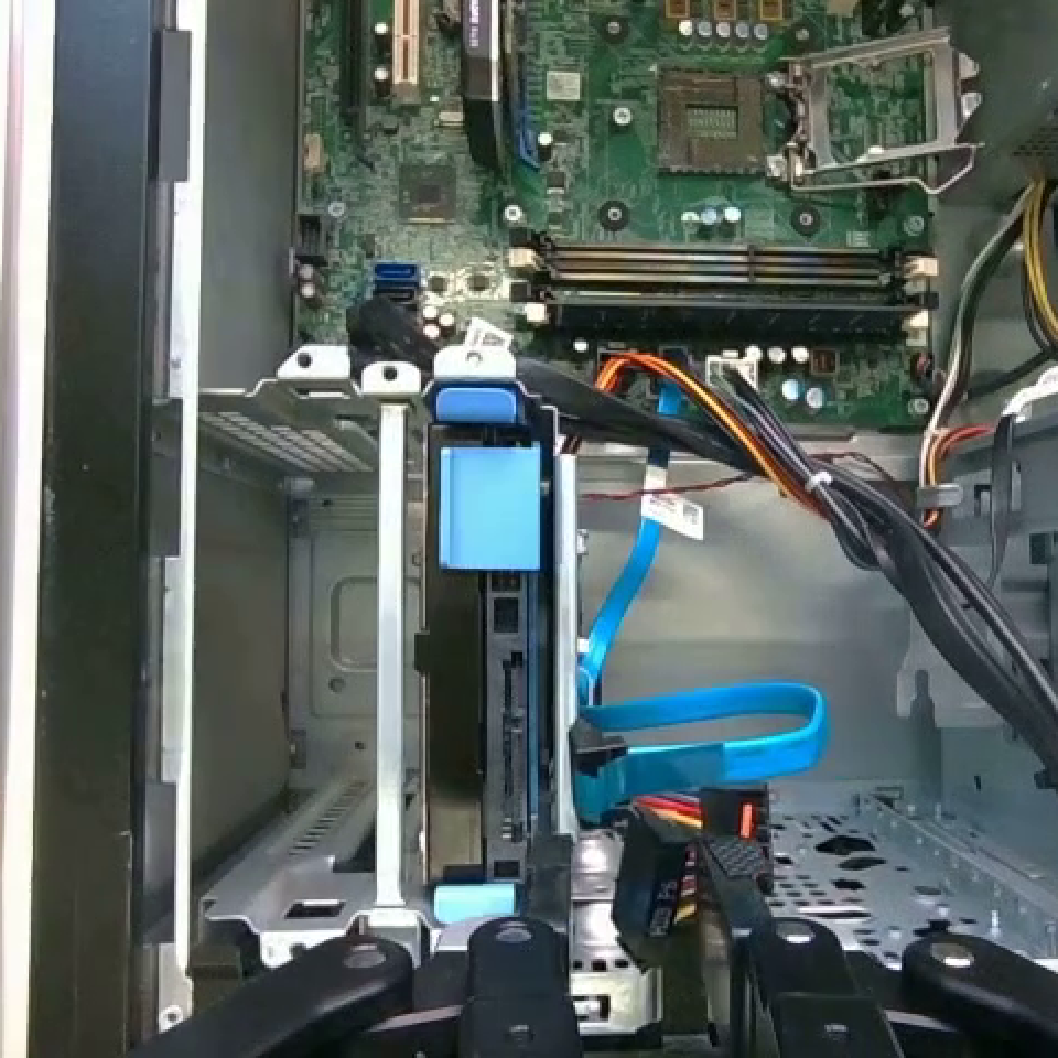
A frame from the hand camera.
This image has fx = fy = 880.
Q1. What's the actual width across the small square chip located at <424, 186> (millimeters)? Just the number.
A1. 21

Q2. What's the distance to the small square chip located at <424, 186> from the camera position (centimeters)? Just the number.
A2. 32.9

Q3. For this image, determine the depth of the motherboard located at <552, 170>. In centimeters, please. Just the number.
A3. 33.3

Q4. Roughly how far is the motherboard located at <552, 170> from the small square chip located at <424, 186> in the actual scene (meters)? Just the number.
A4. 0.049

